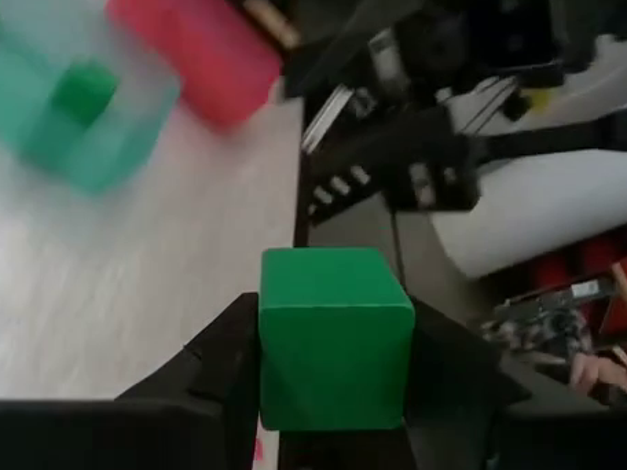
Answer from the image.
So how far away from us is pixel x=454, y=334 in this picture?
Around 3.2 inches.
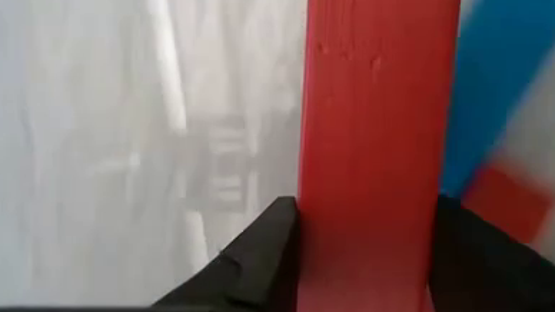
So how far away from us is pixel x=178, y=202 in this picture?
Around 5.9 inches.
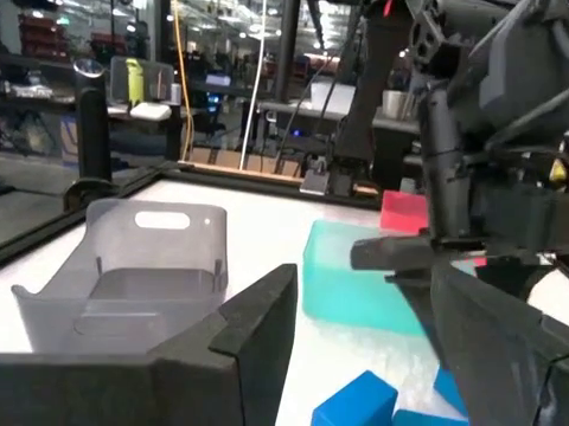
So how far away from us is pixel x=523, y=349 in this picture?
Around 2.3 inches.
